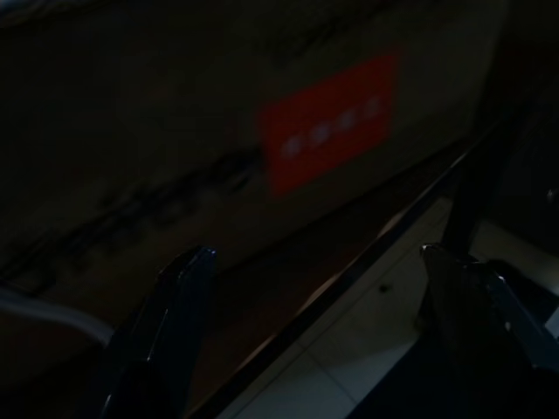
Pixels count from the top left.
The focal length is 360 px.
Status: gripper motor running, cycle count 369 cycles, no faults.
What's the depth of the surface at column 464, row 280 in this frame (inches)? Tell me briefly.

3.2 in.

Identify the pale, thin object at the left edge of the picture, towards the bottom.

It looks like a pale cable.

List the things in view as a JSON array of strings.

["cardboard box", "red label", "dark printed lettering", "pale cable", "dark edge or bar", "tiled floor", "gripper fingers"]

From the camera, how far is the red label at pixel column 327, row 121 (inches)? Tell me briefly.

Depth: 8.3 in.

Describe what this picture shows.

A dim, blurry close-up shows what looks like a cardboard box with dark printing and a red label, beside a dark edge, with a pale tiled floor below and dark gripper fingers at the bottom.

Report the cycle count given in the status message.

The cycle count is 369 cycles.

